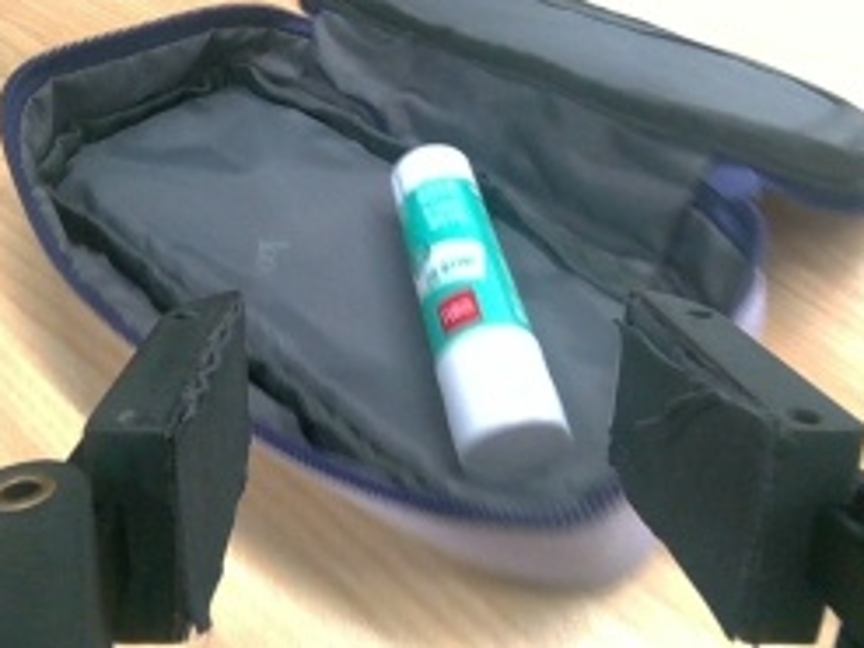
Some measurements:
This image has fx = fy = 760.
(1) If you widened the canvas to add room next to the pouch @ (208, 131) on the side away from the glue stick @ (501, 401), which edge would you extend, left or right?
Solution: left
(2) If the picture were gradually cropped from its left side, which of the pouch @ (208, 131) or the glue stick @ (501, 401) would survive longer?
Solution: the glue stick
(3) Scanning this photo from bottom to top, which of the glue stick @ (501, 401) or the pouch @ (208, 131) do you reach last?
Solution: the pouch
